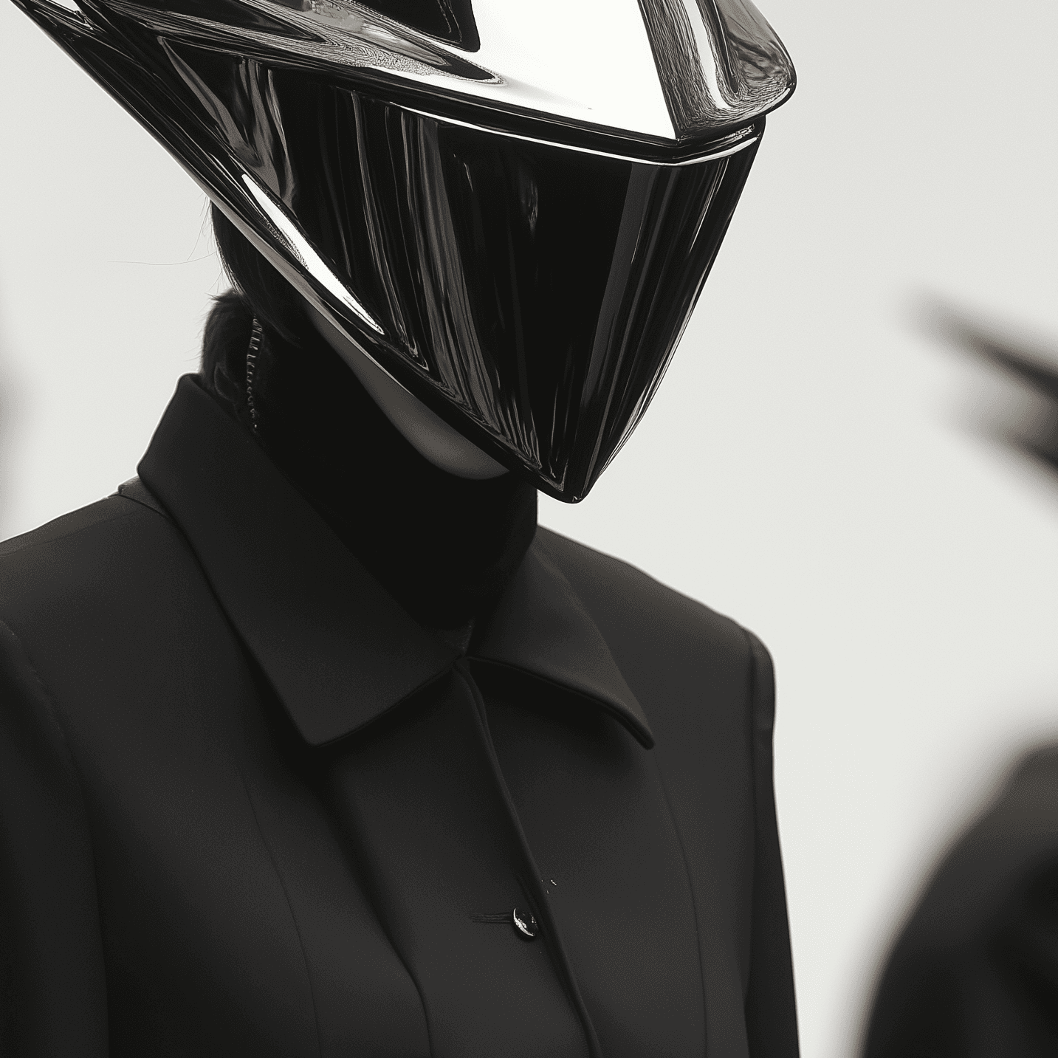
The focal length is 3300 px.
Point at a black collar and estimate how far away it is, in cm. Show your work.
Pixel: (342, 600)
Edges: (140, 481), (648, 743)
Size in the image = sqrt((648 - 140)**2 + (743 - 481)**2) = 572 px
True size ~ 22.0 cm
Depth = focal length * true size / size in the image = 3300 * 22.0 / 572 = 126.9 cm
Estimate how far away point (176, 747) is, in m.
1.21
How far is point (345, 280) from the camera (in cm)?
119.2
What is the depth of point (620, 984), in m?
1.25
